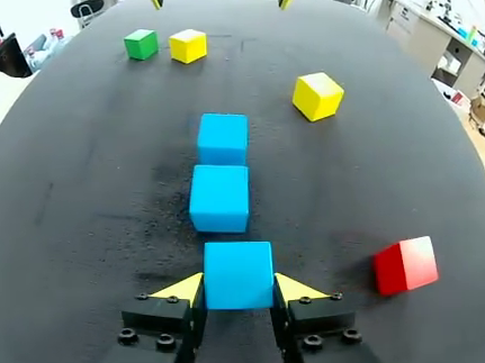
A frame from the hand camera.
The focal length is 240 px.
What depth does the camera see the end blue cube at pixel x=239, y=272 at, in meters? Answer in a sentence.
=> The depth of the end blue cube at pixel x=239, y=272 is 0.098 meters.
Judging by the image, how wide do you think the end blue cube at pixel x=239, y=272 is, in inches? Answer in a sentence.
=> The physical width of the end blue cube at pixel x=239, y=272 comes out to 1.2 inches.
